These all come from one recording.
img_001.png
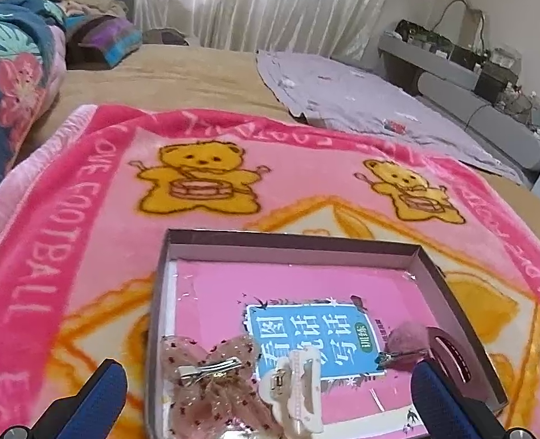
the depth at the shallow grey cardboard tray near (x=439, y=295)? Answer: 36.1 centimetres
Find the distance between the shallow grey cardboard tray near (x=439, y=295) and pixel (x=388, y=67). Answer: 288.4 centimetres
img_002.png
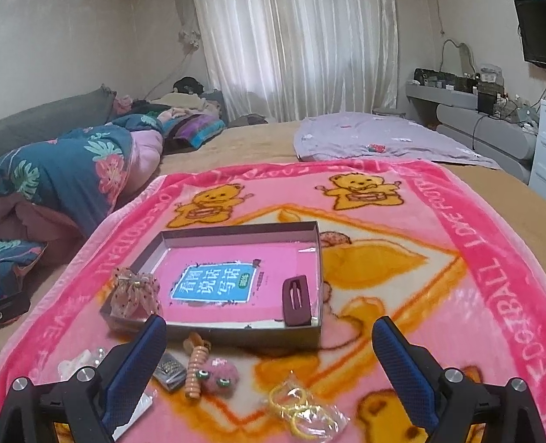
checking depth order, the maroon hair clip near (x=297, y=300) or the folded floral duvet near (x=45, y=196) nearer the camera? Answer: the maroon hair clip
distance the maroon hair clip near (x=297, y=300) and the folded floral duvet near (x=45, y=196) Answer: 60.9 centimetres
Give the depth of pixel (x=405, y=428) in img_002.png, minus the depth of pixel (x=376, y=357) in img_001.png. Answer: -13.3 centimetres
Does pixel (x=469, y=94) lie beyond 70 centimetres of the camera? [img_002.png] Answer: yes
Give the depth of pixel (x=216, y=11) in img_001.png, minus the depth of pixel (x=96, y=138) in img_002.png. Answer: 156.5 centimetres
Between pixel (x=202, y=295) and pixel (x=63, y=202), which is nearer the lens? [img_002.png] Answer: pixel (x=202, y=295)
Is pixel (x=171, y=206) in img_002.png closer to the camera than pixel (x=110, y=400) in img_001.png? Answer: no
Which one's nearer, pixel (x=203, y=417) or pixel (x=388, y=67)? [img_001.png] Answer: pixel (x=203, y=417)
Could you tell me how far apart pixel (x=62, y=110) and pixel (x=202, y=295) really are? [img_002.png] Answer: 190.2 centimetres
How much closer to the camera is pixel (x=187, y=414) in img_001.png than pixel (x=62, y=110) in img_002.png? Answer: 111.5 centimetres
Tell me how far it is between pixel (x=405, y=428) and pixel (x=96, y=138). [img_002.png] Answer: 96.0 centimetres
